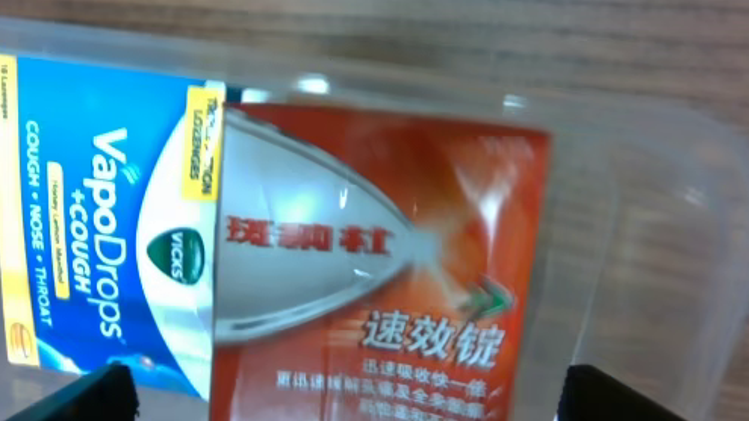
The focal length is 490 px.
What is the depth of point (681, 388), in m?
0.189
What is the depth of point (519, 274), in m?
0.104
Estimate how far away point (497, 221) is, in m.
0.102
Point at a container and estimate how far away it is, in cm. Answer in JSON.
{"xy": [658, 224], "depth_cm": 17.2}
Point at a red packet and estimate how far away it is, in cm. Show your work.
Position in the image: (380, 221)
Edges: (219, 284), (522, 312)
Span in pixels = sqrt((522 - 219)^2 + (312 - 284)^2) = 304 px
Actual span: about 6.7 cm
Distance from the camera = focal length * actual span / span in pixels = 490 * 6.7 / 304 = 10.8 cm
